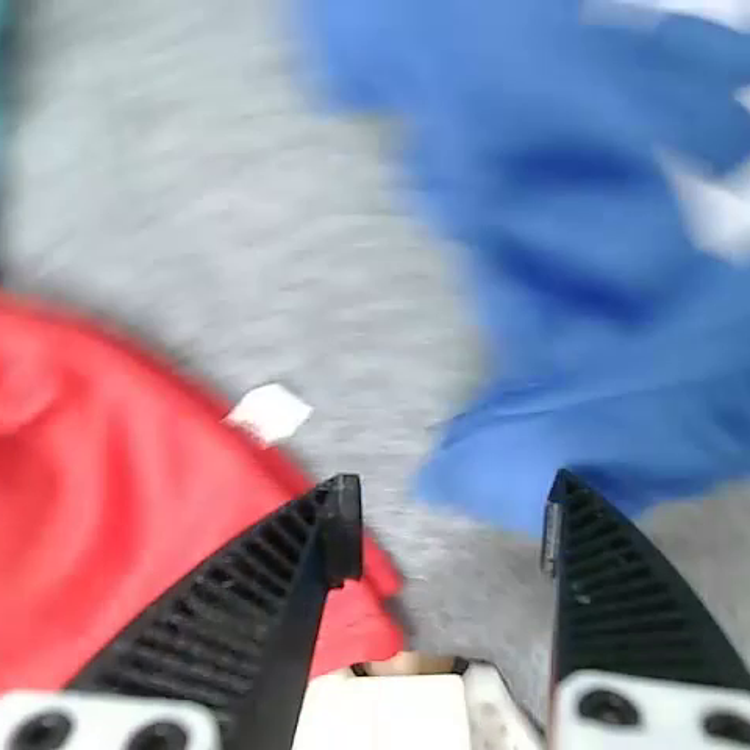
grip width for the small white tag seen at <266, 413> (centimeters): 2.0
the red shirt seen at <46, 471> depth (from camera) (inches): 9.1
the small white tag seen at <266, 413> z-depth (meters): 0.221
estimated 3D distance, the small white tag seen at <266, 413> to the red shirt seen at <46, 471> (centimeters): 7.5
